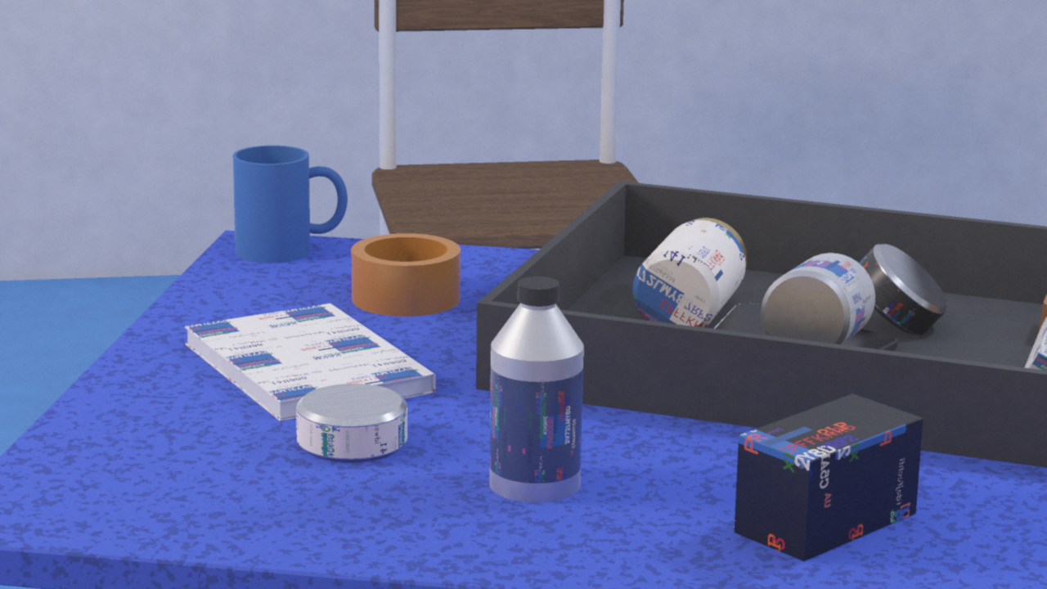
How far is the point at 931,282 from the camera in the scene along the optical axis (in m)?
2.063

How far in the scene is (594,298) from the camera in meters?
2.131

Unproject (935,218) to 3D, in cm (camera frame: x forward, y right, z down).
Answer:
(214.6, 38.1, -7.0)

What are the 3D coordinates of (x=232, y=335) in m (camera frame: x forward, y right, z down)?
(1.979, -0.248, 0.035)

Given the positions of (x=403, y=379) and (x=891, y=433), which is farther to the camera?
(x=403, y=379)

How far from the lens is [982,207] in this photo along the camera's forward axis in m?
5.098

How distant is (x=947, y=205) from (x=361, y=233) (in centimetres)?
128.6

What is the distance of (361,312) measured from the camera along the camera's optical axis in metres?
2.093

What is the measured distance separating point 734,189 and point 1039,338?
10.173 feet

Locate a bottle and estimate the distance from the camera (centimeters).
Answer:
[536,399], 166.7 centimeters

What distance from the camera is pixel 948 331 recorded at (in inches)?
81.07

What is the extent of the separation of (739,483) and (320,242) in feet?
2.540

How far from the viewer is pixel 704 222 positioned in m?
2.092

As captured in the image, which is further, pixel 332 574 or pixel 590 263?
pixel 590 263

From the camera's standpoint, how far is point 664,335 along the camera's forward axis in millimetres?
1842

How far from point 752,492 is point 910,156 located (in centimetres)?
350.4

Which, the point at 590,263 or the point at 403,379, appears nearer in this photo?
the point at 403,379

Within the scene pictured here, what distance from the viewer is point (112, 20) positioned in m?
4.668

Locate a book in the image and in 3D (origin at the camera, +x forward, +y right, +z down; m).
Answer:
(303, 356), at (1.933, -0.183, 0.051)
